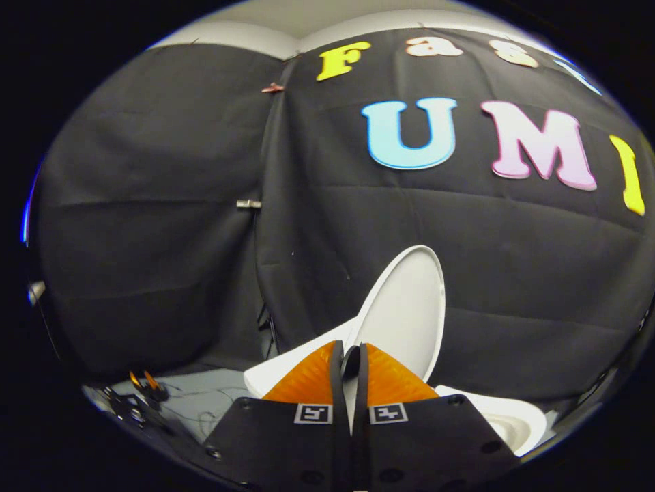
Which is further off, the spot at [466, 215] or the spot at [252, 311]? spot at [252, 311]
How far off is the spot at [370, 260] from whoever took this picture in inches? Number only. 29.9
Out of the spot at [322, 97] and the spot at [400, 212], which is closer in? spot at [400, 212]
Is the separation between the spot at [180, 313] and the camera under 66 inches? yes
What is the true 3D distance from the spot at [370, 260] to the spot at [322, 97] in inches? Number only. 33.2
